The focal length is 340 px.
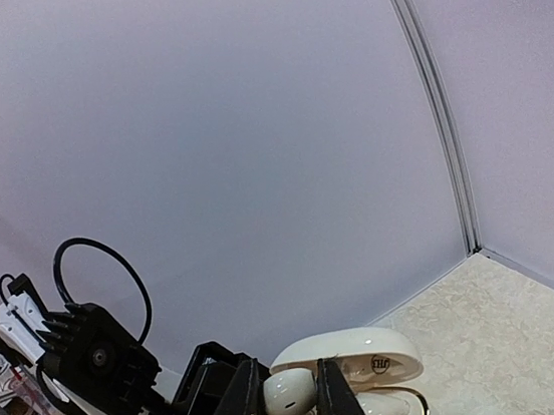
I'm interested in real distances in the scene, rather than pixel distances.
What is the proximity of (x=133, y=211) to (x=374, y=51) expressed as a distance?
1.735ft

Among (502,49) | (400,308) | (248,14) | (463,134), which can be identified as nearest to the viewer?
(502,49)

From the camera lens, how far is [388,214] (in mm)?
672

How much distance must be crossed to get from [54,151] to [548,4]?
78.6 centimetres

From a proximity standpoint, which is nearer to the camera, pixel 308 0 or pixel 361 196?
pixel 308 0

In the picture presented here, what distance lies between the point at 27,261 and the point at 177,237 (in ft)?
0.998

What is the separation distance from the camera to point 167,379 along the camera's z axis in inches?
6.42

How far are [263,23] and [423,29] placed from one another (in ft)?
1.032

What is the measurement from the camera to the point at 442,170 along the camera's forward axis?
0.685 m

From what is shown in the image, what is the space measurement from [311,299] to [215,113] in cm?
40.0

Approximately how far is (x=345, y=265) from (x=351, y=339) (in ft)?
1.938

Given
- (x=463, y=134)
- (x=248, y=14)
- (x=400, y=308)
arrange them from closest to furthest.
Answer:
(x=248, y=14)
(x=463, y=134)
(x=400, y=308)

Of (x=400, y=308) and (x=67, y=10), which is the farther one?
(x=400, y=308)

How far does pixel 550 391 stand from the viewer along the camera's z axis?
0.331m

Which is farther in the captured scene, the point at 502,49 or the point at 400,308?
the point at 400,308

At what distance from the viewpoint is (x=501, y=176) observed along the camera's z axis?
56.2cm

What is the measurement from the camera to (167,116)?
0.531m

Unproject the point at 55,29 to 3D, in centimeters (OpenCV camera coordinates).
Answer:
(-38.1, -30.1, 44.5)

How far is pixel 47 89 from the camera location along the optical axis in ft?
1.536

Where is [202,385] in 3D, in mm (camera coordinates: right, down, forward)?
(-37, 88, 151)

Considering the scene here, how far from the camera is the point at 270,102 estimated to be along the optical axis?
0.567 meters

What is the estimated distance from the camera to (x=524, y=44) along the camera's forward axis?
0.373 m

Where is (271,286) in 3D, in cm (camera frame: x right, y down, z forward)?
(-1.1, 15.0, 64.3)
